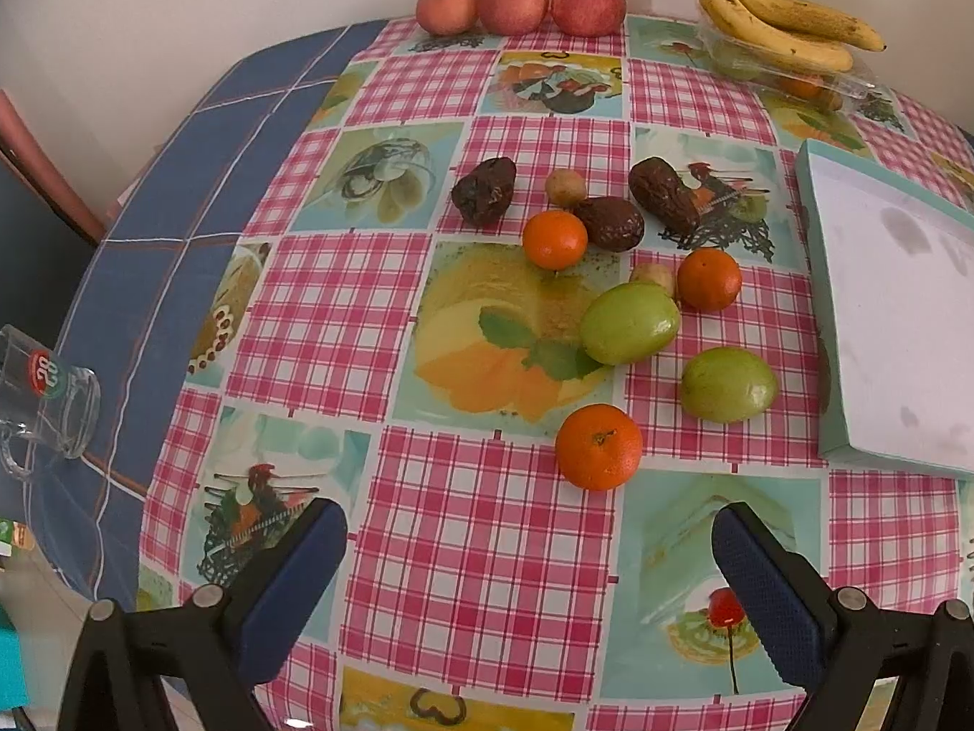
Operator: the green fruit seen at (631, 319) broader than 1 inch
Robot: Yes.
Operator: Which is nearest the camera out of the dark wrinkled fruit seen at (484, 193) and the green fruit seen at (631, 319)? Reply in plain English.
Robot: Between the dark wrinkled fruit seen at (484, 193) and the green fruit seen at (631, 319), the one more in the foreground is the green fruit.
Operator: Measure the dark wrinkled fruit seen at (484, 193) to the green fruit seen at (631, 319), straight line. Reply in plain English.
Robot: A straight line from the dark wrinkled fruit seen at (484, 193) to the green fruit seen at (631, 319) would be 4.6 inches long.
